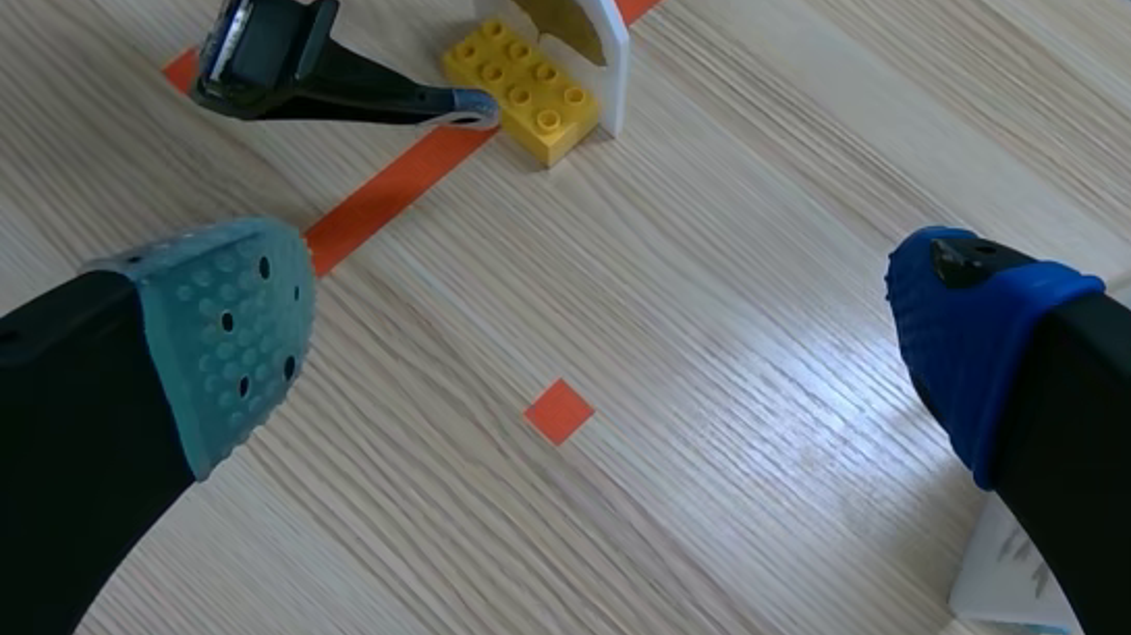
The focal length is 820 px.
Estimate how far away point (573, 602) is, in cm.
29.2
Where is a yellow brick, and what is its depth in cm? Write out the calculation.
Position in the image: (550, 113)
Edges: (467, 39), (580, 140)
Size in the image = √((580 − 467)² + (140 − 39)²) = 152 px
Real size ≈ 6.6 cm
Depth = focal length × real size / size in the image = 820 × 6.6 / 152 = 35.6 cm
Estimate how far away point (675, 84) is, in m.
0.397
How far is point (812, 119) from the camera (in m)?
0.403
